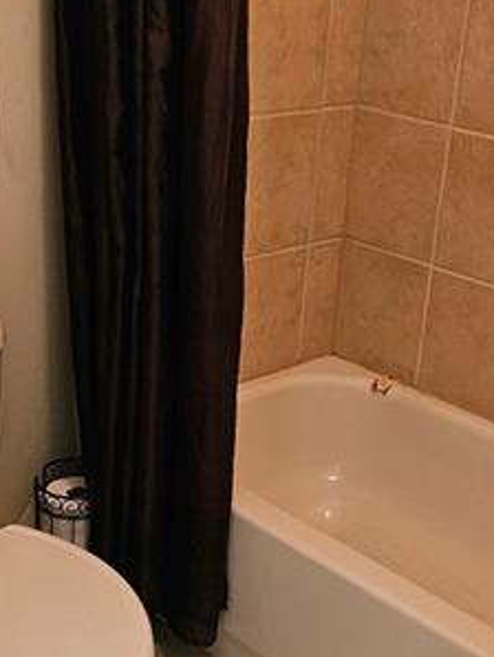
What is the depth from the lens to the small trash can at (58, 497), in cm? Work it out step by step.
Edges: (67, 457), (67, 542)
Real size across the view ≈ 16.1 cm
Apparent size = 542 − 457 = 85 px
Focal length ≈ 1130 px
Distance = focal length × real size ÷ apparent size = 1130 × 16.1 ÷ 85 = 214.0 cm
